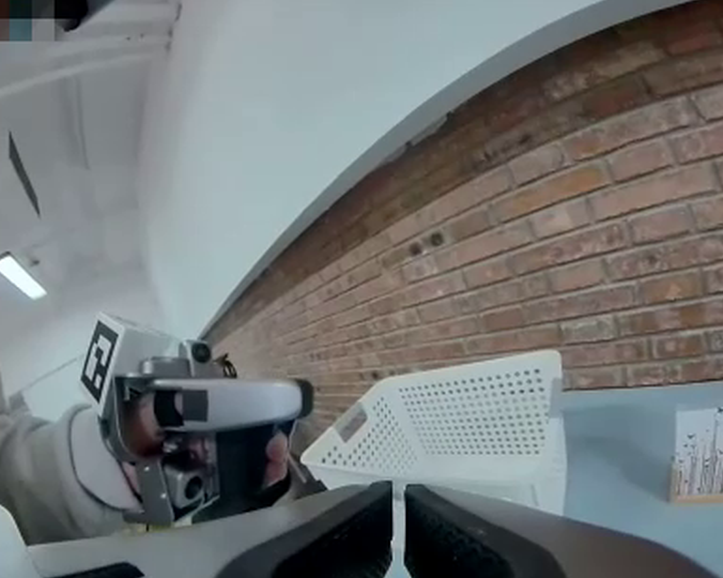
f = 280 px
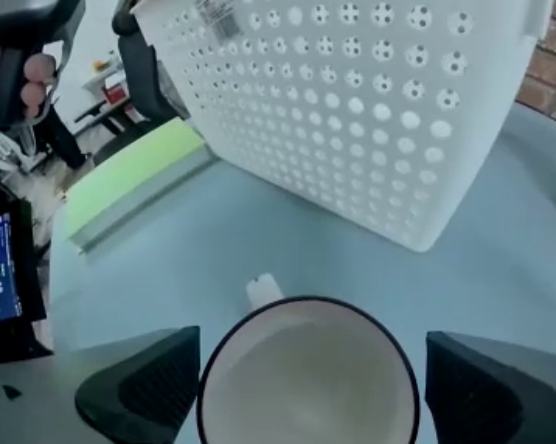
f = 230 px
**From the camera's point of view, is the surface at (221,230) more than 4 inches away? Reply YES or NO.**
YES

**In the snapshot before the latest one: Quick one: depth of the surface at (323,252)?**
39.3 inches

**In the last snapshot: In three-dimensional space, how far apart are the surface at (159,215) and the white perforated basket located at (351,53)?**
10.9 inches

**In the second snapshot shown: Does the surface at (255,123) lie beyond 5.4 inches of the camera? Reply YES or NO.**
YES

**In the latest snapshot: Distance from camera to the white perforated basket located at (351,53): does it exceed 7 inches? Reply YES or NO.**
NO

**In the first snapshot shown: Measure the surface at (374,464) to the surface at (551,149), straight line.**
26.3 inches

